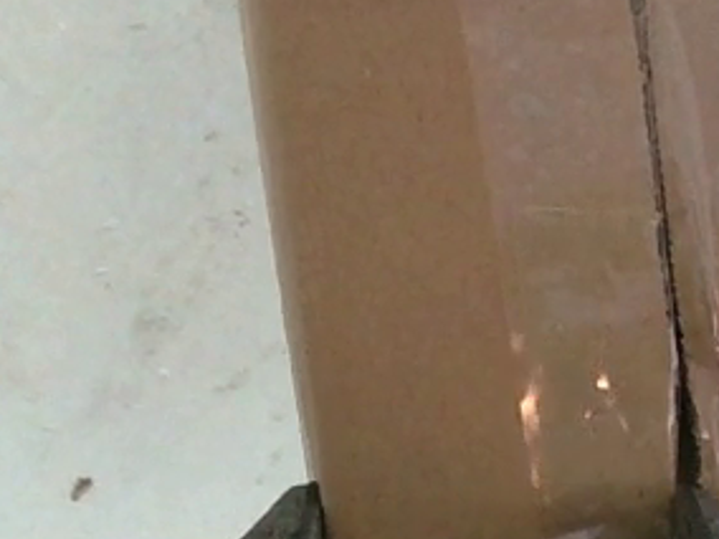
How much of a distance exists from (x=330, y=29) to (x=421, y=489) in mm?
57

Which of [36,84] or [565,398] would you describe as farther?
[36,84]

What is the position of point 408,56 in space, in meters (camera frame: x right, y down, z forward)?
(0.007, -0.026, 0.137)

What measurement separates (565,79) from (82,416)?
0.209 meters

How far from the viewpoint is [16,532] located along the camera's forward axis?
1.036 feet

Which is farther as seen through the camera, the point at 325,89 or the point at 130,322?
the point at 130,322

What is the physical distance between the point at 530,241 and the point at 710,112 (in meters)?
0.029

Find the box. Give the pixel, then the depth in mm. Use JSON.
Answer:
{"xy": [586, 158], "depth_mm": 137}

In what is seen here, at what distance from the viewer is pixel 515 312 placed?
13.6 cm

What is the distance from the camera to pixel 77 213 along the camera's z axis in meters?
0.277

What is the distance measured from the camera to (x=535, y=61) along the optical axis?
0.138 meters

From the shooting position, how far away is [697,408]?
0.135 meters

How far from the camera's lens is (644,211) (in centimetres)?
13.7

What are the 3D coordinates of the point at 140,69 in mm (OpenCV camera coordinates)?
(-49, -45, 269)

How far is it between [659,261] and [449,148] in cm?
3.0

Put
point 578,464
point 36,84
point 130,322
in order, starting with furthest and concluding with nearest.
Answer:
point 130,322 > point 36,84 > point 578,464

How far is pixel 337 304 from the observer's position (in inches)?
5.33

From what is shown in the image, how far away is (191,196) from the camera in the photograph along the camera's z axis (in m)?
0.295
